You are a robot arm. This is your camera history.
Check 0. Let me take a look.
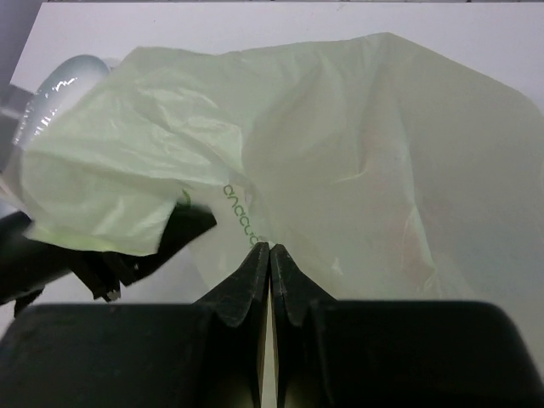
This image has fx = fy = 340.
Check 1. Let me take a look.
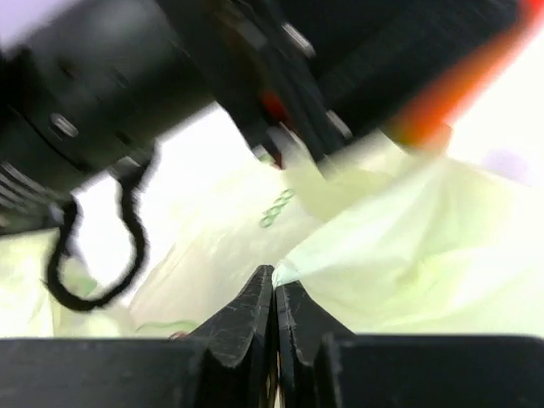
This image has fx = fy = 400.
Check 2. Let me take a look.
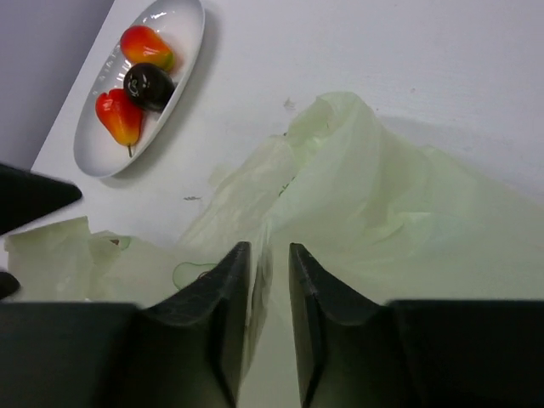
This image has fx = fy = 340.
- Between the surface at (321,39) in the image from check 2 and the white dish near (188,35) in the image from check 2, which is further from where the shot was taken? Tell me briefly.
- My answer is the white dish near (188,35) in the image from check 2.
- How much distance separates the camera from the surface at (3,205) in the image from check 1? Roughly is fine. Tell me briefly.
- Roughly 6in.
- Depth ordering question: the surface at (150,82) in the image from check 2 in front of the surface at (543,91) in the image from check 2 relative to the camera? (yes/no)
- no
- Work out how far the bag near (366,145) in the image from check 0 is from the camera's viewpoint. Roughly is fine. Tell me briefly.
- Depth: 14in.
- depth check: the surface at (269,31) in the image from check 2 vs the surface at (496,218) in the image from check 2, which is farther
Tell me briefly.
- the surface at (269,31) in the image from check 2
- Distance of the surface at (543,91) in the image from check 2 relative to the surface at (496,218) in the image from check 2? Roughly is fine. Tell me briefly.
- Roughly 5in.
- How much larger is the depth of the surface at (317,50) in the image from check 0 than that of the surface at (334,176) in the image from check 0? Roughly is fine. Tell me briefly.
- About 2in.
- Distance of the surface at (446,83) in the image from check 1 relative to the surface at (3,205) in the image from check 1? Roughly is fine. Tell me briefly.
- About 6in apart.
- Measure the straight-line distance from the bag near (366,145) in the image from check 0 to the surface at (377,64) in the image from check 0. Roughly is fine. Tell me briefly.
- ~4in
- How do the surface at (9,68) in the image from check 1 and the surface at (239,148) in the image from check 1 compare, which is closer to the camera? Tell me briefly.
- Closer: the surface at (9,68) in the image from check 1
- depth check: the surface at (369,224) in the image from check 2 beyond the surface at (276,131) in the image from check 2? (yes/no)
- no
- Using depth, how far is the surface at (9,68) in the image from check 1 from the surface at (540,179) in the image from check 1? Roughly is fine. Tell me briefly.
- Estimated: 12in.
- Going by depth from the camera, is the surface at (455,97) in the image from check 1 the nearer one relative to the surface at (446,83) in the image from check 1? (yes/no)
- no
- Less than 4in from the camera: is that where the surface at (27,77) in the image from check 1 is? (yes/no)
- no
